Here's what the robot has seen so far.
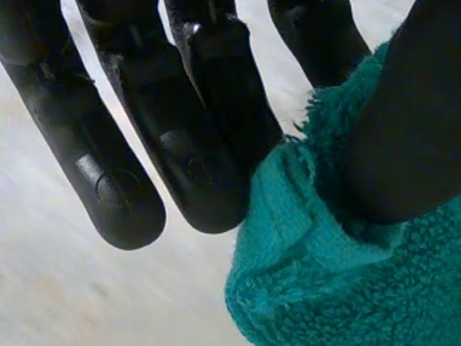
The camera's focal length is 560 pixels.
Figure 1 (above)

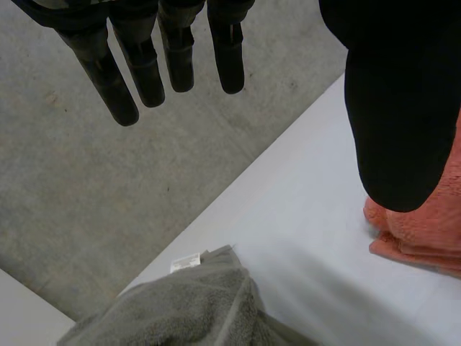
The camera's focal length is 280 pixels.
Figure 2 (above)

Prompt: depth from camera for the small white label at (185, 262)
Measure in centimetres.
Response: approximately 41.0 cm

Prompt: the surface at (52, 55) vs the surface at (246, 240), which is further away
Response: the surface at (52, 55)

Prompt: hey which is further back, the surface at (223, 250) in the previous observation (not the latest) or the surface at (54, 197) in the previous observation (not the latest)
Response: the surface at (54, 197) in the previous observation (not the latest)

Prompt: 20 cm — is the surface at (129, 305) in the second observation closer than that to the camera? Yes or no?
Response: no

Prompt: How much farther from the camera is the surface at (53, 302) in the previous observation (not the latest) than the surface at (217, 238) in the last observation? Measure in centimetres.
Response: 13.0 cm

